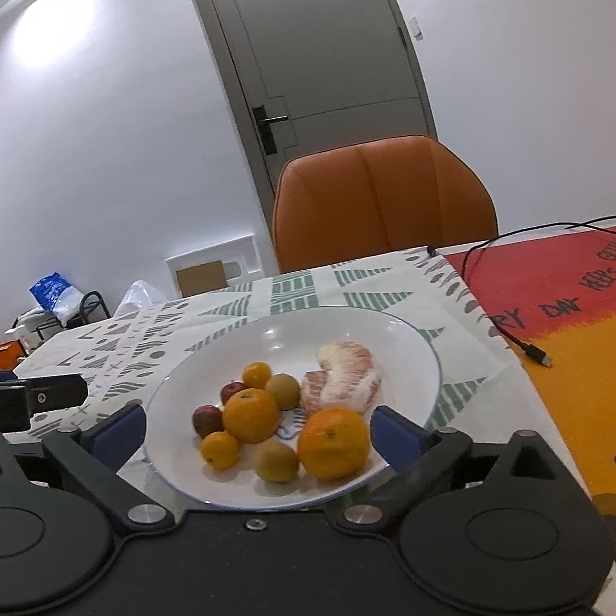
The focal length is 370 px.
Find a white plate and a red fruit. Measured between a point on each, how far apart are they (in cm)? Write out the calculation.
White plate: at (288, 340), depth ≈ 31.9 cm
Red fruit: at (205, 417), depth ≈ 25.1 cm
Difference across the image ≈ 8.2 cm
Depth difference = 31.9 - 25.1 = 6.8 cm
Straight-line distance = √(difference across the image² + depth difference²) = √(8.2² + 6.8²) = 10.7 cm
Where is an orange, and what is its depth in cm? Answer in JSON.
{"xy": [334, 442], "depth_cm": 18.2}
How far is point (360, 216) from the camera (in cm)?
71.9
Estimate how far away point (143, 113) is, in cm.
149.3
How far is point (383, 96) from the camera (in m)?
1.35
